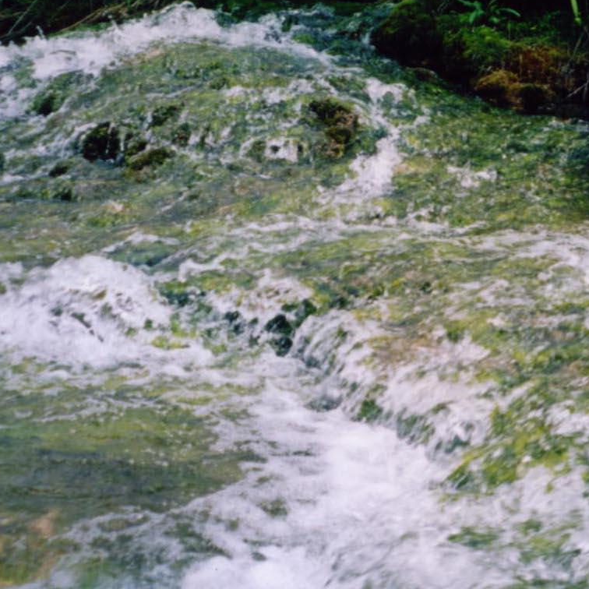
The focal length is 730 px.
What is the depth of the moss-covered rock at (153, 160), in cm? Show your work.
Endpoints: (126, 163), (173, 152)
Actual span: about 41.8 cm
Span in the image = sqrt((173 - 126)^2 + (163 - 152)^2) = 48 px
Distance = focal length * actual span / span in the image = 730 * 41.8 / 48 = 635.7 cm
